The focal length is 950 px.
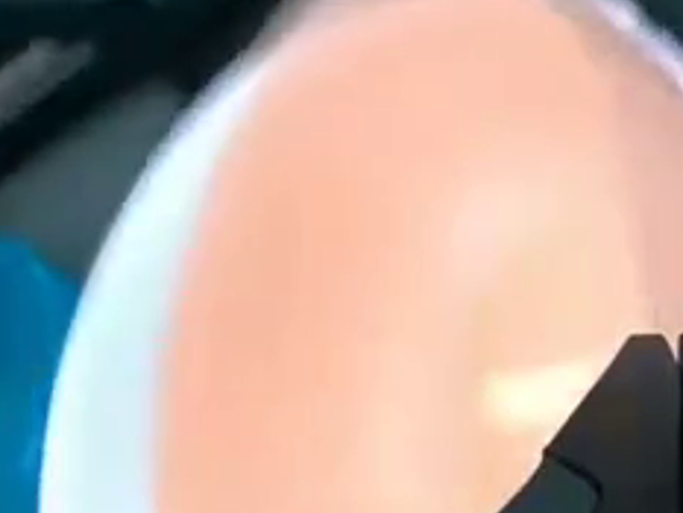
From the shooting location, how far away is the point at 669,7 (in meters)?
0.28

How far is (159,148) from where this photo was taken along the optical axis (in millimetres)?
428

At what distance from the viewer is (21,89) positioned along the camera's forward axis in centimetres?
48.6

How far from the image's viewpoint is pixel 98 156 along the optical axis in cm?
45.5

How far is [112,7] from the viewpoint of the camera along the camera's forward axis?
0.42 metres

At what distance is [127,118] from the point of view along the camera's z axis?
44.9 cm

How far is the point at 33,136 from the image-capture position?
491 millimetres

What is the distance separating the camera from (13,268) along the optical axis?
16.36 inches

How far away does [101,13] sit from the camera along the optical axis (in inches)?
16.50
